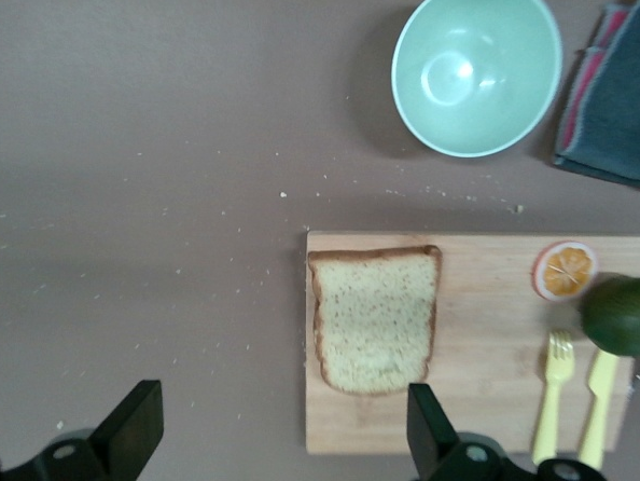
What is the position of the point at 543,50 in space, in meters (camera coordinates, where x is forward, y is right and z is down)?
(0.298, 0.160, -0.137)

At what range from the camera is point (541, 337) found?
0.400 metres

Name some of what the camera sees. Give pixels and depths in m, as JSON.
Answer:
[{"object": "slice", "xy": [376, 318], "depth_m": 0.372}]

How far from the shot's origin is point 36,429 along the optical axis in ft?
1.425

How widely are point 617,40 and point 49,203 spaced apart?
49.3 cm

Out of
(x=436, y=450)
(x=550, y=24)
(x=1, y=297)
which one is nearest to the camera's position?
(x=436, y=450)

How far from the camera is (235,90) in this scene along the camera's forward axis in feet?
1.132

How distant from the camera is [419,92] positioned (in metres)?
0.332

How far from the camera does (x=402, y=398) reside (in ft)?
1.377

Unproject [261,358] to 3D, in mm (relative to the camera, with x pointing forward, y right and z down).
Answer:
(416, -59, 118)

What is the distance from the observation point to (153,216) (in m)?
0.373

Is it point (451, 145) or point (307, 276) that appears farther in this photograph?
point (307, 276)

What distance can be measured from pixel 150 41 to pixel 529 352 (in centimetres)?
44.0

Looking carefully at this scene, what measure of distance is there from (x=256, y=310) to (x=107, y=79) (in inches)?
9.40

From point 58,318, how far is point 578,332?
19.77 inches

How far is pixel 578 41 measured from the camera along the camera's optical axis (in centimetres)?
34.1

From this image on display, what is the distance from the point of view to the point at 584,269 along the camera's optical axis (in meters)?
0.379

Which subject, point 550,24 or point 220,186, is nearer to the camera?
point 550,24
